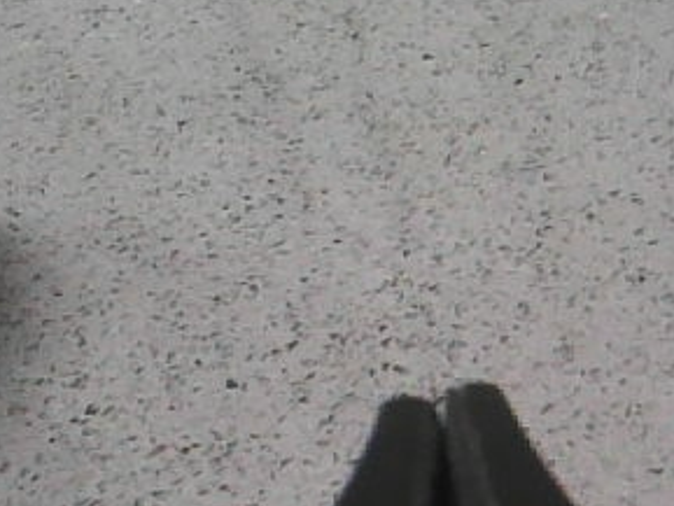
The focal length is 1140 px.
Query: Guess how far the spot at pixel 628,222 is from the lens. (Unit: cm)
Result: 25.4 cm
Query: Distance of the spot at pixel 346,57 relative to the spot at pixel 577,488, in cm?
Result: 15.6 cm
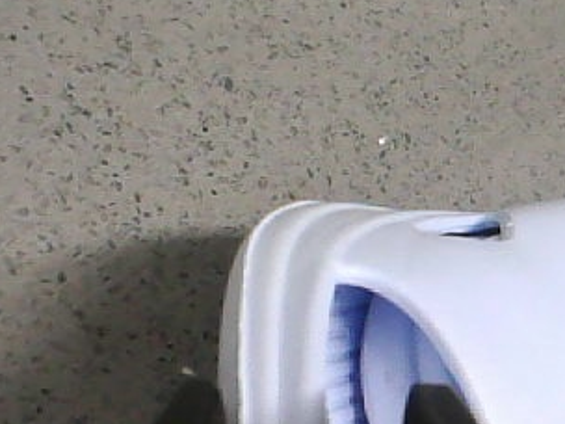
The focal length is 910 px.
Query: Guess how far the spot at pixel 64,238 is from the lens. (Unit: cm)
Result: 22.3 cm
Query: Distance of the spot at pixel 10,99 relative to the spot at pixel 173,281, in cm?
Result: 6.1 cm
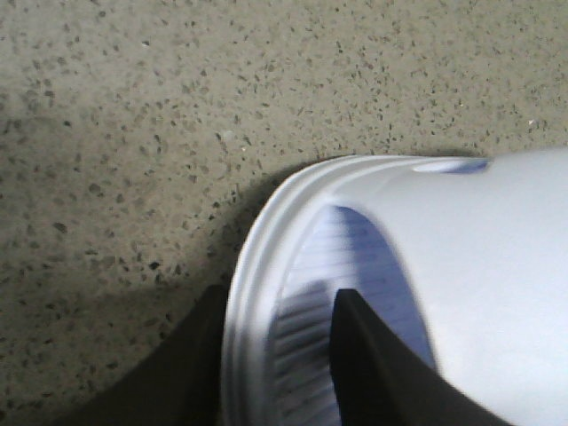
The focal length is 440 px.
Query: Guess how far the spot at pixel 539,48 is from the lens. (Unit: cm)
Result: 24.8 cm
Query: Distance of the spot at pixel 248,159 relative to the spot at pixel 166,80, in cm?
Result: 3.6 cm
